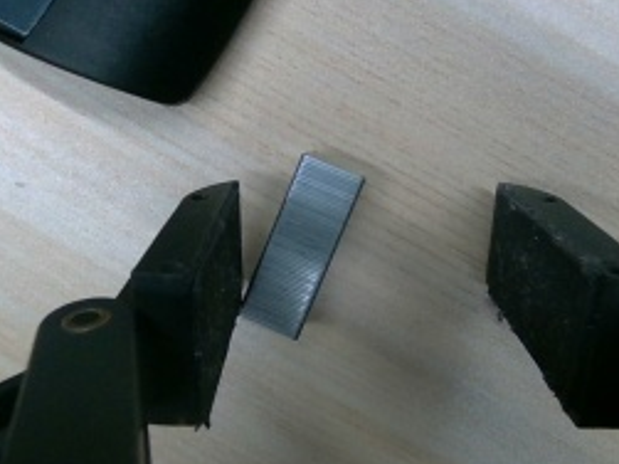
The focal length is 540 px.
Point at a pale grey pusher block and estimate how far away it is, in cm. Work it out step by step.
Pixel: (321, 196)
Opposite edges: (267, 327), (334, 165)
Apparent span = √((334 - 267)² + (327 - 165)²) = 175 px
Actual span ≈ 3.1 cm
Distance from the camera = focal length × actual span / apparent span = 540 × 3.1 / 175 = 9.6 cm
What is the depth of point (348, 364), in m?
0.113
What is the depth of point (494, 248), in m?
0.098
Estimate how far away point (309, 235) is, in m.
0.099
